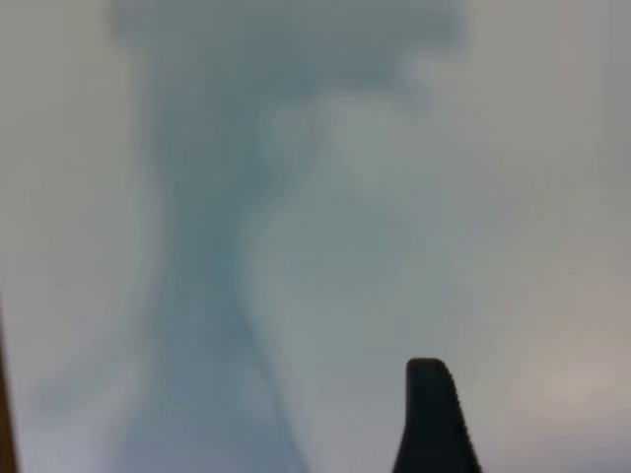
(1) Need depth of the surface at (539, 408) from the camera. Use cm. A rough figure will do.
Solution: 26 centimetres
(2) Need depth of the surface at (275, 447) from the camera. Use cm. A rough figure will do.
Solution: 27 centimetres
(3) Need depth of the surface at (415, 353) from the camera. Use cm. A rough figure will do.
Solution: 26 centimetres
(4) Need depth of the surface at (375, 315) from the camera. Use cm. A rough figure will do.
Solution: 26 centimetres
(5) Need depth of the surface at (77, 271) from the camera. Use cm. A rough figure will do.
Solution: 27 centimetres
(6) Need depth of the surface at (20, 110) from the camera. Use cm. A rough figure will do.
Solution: 26 centimetres
